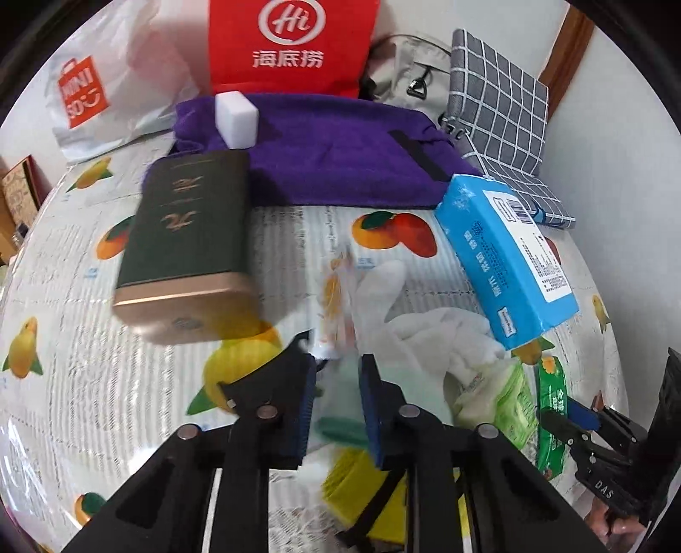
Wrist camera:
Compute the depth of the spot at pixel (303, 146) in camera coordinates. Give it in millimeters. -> Approximately 265 millimeters.
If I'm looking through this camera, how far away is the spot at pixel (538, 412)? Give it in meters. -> 0.168 meters.
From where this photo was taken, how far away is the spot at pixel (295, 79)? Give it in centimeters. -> Looks like 27.6 centimeters.
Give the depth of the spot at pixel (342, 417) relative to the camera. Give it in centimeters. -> The spot at pixel (342, 417) sits about 10.2 centimeters away.
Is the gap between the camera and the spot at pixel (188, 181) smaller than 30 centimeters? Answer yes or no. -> yes
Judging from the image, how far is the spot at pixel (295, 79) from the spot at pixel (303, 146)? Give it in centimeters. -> Roughly 13.9 centimeters.
